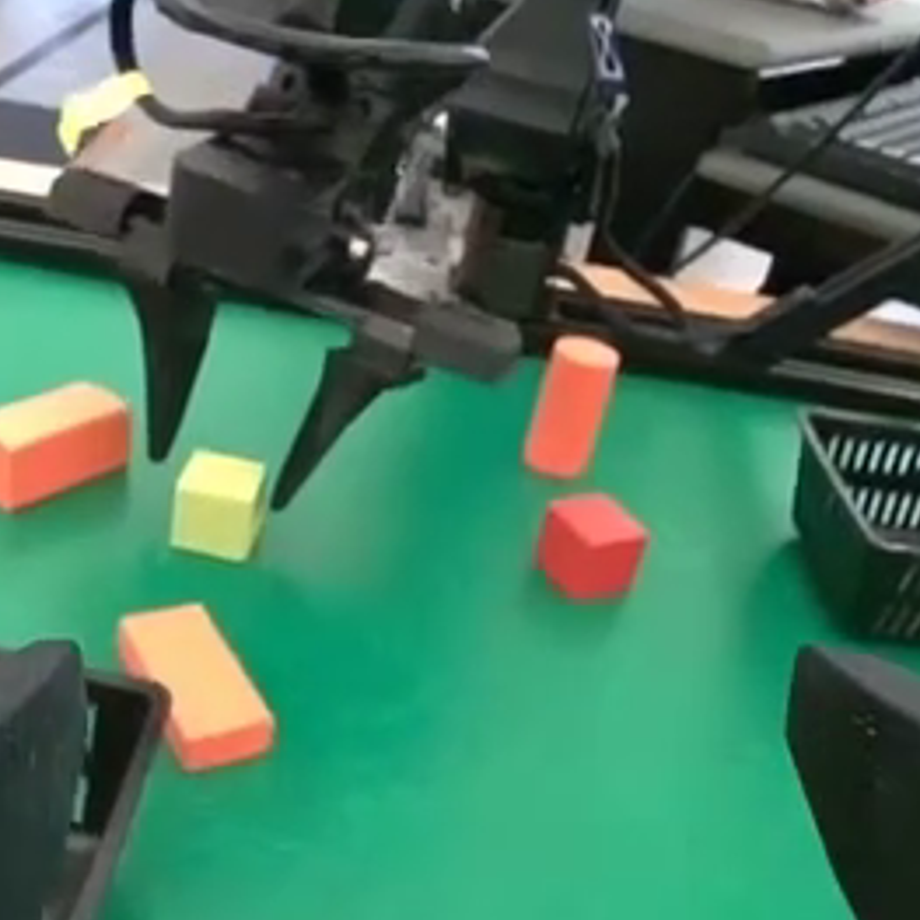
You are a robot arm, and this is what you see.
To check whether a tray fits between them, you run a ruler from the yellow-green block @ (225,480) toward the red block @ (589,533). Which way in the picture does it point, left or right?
right
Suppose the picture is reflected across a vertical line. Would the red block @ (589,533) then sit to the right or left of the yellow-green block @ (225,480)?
left
